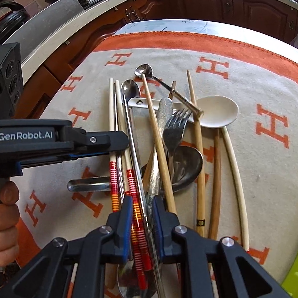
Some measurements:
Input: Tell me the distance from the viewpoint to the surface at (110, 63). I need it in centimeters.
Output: 26.0 cm
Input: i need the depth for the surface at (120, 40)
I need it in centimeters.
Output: 29.6 cm
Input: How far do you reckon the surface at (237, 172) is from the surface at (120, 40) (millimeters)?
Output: 356 mm
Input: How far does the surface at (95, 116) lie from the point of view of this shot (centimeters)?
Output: 20.6 cm
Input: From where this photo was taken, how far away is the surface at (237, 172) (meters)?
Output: 0.125 m
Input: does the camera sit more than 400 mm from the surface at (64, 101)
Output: No
